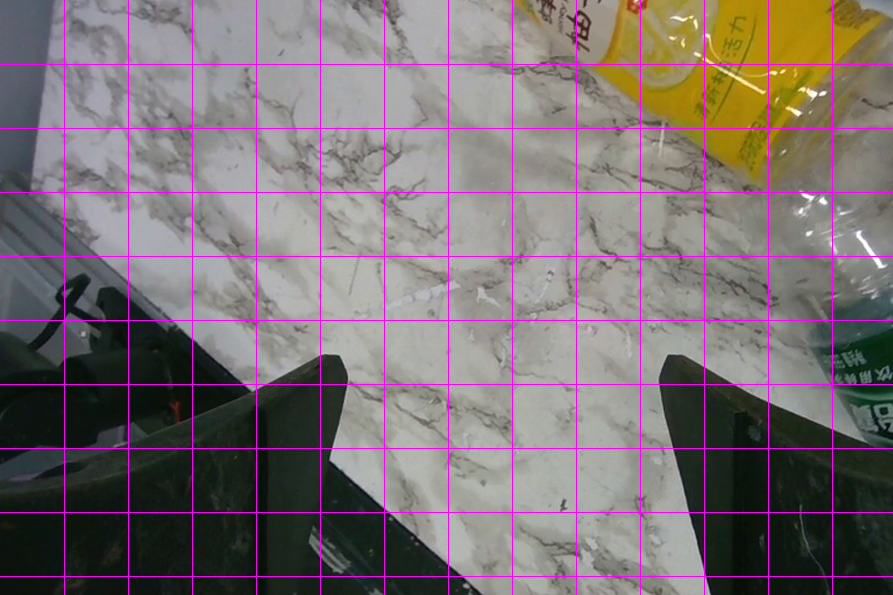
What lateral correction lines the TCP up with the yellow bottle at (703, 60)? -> right 0.071m
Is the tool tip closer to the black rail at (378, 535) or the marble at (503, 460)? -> the marble
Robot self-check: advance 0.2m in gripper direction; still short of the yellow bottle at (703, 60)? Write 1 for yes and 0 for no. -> 0
